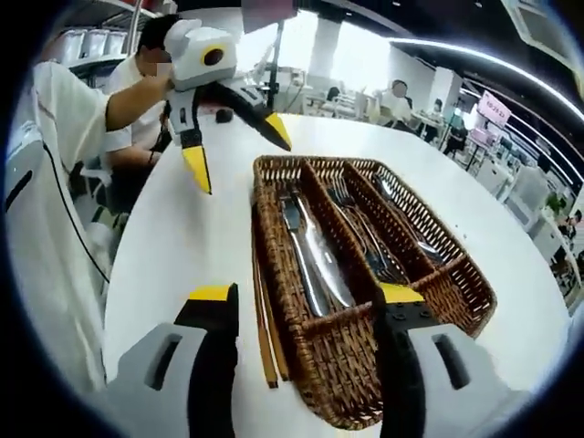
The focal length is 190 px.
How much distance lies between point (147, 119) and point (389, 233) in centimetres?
92.0

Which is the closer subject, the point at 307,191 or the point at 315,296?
the point at 315,296

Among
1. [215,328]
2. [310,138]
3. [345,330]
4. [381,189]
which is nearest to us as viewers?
[215,328]

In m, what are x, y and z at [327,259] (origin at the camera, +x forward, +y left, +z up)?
(0.218, -0.030, -0.065)

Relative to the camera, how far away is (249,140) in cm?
47.7

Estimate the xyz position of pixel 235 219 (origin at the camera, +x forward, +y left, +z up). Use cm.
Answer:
(25.5, 9.0, -2.1)

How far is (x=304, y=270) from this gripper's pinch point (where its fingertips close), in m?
0.080

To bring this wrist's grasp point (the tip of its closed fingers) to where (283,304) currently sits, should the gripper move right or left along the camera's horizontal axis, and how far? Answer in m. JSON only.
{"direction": "left", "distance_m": 0.025}

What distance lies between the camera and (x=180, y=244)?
0.669 ft

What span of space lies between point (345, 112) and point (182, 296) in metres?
2.784

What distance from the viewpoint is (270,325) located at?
6.00 inches

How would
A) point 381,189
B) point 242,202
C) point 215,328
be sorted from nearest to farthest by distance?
1. point 215,328
2. point 242,202
3. point 381,189

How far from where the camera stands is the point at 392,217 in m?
0.243

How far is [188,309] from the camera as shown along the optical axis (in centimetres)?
7.2

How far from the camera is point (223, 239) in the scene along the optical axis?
224 millimetres

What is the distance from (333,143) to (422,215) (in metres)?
0.350

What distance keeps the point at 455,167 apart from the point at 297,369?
3.313ft

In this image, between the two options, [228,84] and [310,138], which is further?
[310,138]

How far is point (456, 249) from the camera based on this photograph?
20.6cm

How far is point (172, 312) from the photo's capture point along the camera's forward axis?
13.7 cm

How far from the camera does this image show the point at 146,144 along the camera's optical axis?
617 millimetres

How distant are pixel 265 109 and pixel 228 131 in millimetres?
361

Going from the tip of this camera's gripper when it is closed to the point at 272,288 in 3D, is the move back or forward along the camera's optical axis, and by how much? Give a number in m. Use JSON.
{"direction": "forward", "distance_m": 0.049}

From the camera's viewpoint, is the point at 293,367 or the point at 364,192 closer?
the point at 293,367

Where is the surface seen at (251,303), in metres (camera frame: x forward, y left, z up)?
(0.168, 0.049, -0.098)

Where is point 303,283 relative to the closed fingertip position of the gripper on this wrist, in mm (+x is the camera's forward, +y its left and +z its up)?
(65, 9, -28)

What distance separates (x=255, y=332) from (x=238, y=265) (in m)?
0.080
